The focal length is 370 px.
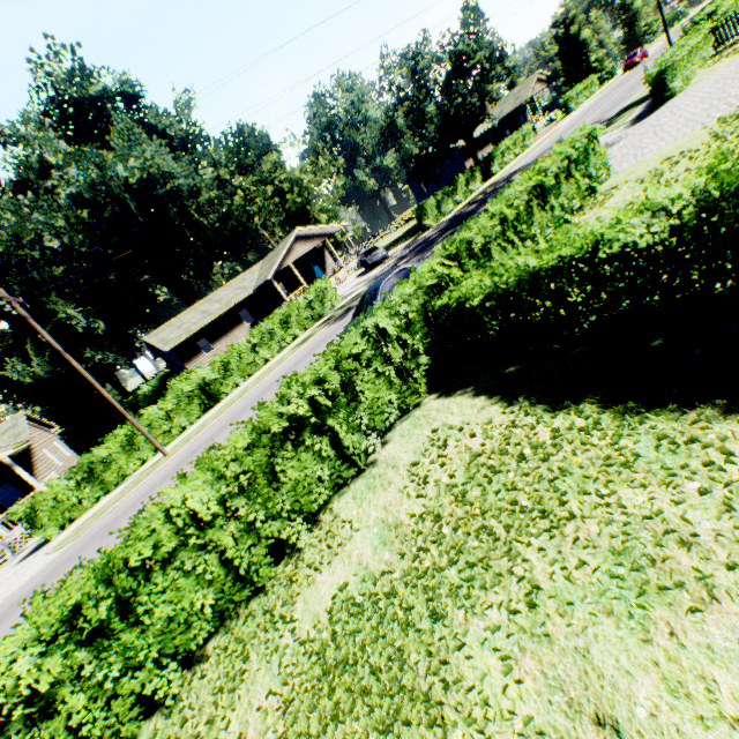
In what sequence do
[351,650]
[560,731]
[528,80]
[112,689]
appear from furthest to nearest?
[528,80]
[112,689]
[351,650]
[560,731]

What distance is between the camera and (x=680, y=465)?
354 cm

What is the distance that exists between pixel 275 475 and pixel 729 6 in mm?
37780

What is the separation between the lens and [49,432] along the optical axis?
103ft

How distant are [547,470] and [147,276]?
1913 inches

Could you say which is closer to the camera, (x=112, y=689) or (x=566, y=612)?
(x=566, y=612)

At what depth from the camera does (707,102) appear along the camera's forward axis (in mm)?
12914

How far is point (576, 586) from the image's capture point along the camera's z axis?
329cm

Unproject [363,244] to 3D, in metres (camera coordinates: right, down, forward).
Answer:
(-1.07, -21.07, 62.16)

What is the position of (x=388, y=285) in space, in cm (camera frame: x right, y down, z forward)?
(65, -287, 1268)

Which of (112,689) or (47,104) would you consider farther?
(47,104)

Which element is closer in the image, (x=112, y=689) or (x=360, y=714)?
(x=360, y=714)

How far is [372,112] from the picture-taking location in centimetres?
3744

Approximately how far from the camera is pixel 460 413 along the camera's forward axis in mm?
6562

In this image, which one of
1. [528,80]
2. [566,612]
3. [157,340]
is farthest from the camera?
[528,80]

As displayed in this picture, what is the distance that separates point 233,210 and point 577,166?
49.6 metres

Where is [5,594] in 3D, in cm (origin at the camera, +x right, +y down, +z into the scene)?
(-1410, 869, 1430)

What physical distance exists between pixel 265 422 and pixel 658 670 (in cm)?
507

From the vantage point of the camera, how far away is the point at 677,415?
4008 mm

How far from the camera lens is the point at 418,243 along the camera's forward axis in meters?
28.7

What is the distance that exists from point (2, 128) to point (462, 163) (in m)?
57.4

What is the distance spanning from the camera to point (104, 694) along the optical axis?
15.0ft

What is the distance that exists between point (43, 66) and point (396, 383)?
65.5 metres
